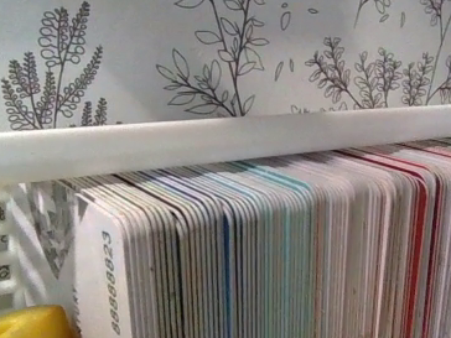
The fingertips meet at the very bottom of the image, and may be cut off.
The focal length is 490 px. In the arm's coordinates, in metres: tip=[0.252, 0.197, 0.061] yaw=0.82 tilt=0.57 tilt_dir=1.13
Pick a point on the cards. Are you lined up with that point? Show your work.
Cards: pixel (363, 265)
Where the gripper would land: (273, 324)
Gap right in the image ~ 0.016 m
Gap up in the image ~ 0.011 m
Image right, in the arm's axes = (cos(yaw), sin(yaw)) = (cos(0.82), sin(0.82)) = (0.682, 0.731)
Image up, in the arm's axes = (-sin(yaw), cos(yaw)) = (-0.731, 0.682)
Move = gap right * image right + gap up * image up = 0.016 * (0.682, 0.731) + 0.011 * (-0.731, 0.682) = (0.003, 0.019) m
Target = tip + move = (0.252, 0.197) + (0.003, 0.019) = (0.255, 0.216) m
Length of the move = sqrt(0.003**2 + 0.019**2) = 0.019 m
Lined up (within 0.02 m)? 0.019 < 0.02, so yes
